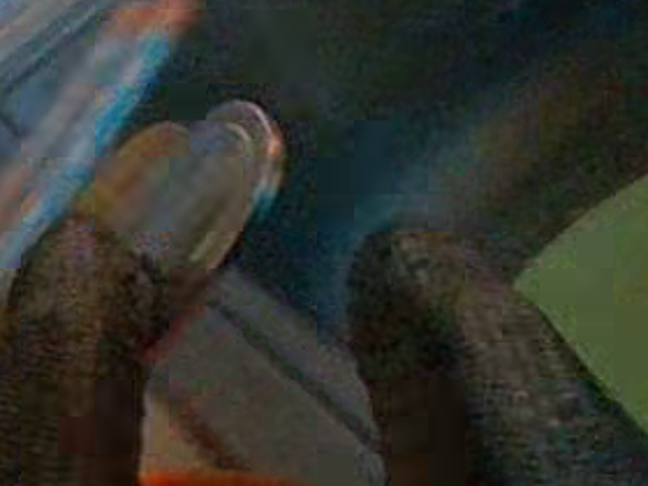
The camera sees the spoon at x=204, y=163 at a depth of 4 in.
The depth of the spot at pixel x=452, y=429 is 3 in.
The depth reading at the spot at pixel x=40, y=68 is 14 in.
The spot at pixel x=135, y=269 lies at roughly 4 in from the camera.
